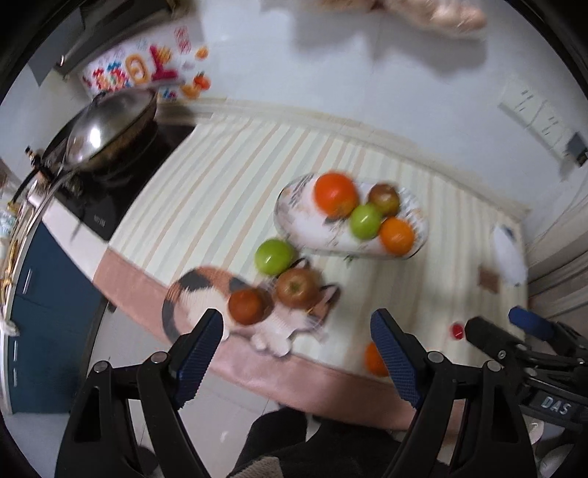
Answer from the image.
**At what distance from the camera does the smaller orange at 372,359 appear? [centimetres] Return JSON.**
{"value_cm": 27.2}

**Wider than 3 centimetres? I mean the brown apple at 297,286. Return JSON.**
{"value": true}

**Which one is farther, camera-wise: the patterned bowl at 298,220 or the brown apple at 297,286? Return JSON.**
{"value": "patterned bowl"}

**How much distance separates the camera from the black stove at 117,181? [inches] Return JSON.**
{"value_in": 17.1}

